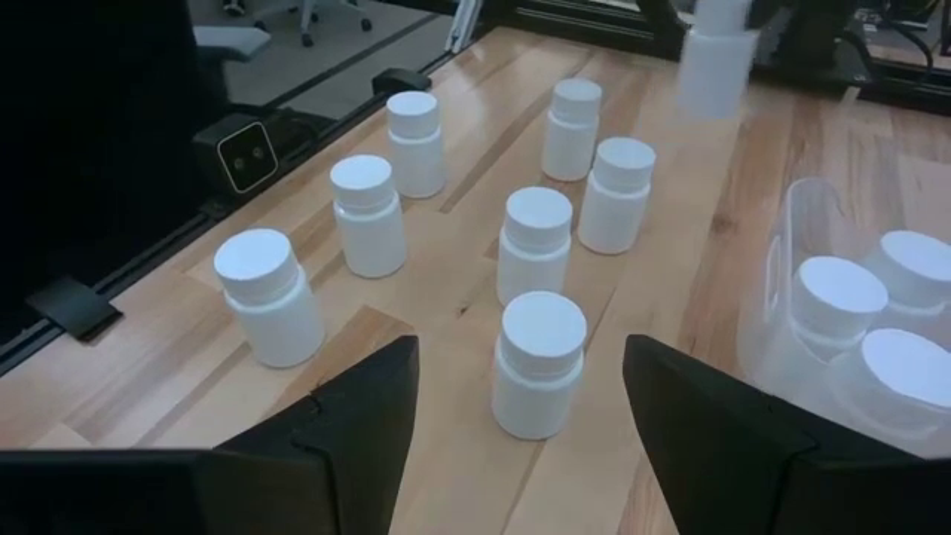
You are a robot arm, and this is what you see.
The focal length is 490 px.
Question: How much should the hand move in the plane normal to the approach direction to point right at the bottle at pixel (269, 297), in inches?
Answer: Left 4.3 inches; down 1.4 inches.

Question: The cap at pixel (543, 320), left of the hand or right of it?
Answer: Right.

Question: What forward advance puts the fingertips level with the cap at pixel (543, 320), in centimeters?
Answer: 8.8 centimeters.

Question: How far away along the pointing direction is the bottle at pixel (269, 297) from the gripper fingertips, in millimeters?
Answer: 116 millimeters.

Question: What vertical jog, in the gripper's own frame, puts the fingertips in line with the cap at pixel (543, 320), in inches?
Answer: Down 1.4 inches.

